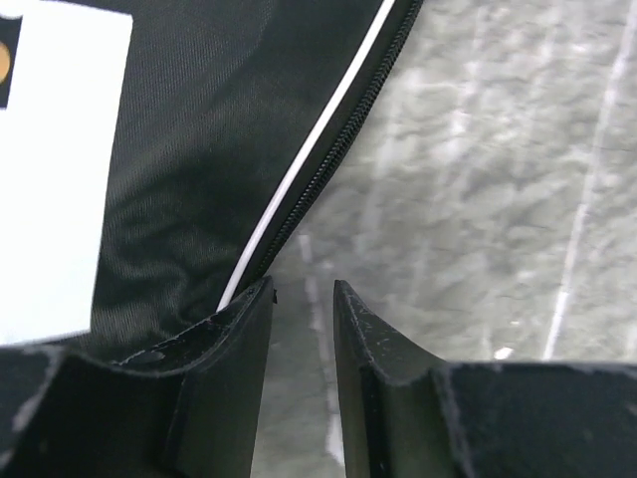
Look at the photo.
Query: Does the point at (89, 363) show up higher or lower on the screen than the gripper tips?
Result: lower
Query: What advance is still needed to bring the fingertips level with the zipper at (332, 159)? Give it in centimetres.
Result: ~4.1 cm
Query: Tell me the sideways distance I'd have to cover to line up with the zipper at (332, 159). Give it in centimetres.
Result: 1.2 cm to the right
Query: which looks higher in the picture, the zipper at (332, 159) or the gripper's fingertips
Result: the zipper at (332, 159)
